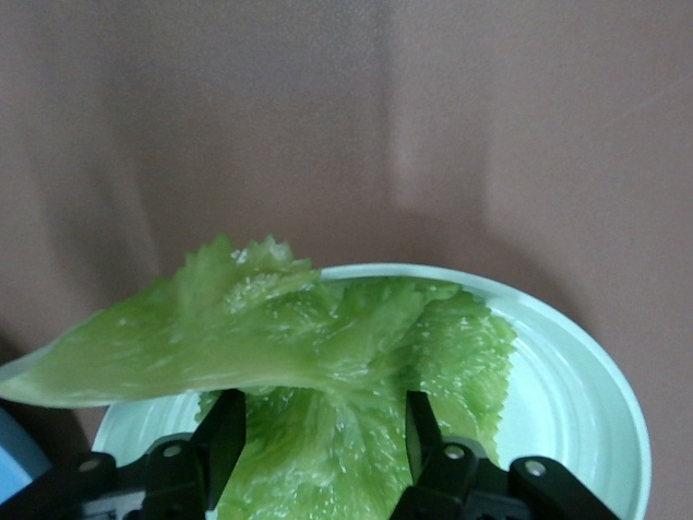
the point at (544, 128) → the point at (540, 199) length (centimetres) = 2.3
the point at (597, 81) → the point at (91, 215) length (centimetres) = 16.9
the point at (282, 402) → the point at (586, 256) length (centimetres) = 12.0
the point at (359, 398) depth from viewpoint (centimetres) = 13.5
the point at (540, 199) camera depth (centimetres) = 14.4
